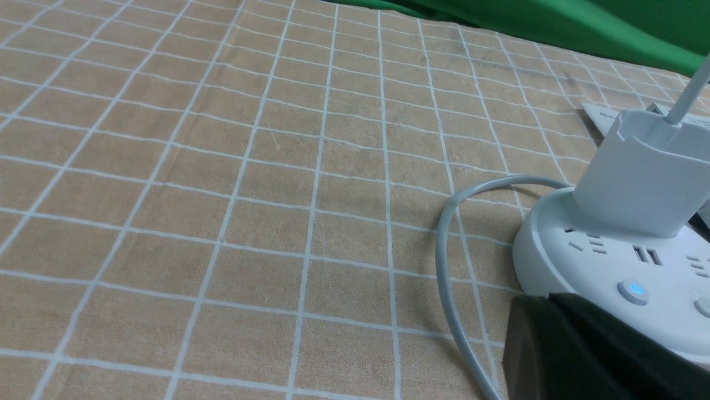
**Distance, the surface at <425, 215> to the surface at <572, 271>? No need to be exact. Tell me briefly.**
approx 96 millimeters

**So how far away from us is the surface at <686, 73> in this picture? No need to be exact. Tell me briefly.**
Approximately 624 millimeters.

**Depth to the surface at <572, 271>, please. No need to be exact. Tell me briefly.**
Roughly 268 millimeters from the viewpoint.

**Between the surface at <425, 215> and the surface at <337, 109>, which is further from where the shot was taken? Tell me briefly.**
Probably the surface at <337, 109>.

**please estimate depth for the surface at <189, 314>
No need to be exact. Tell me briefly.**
Roughly 240 millimeters from the viewpoint.

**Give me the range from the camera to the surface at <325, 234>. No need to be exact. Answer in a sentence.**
The camera is 298 millimeters from the surface at <325, 234>.

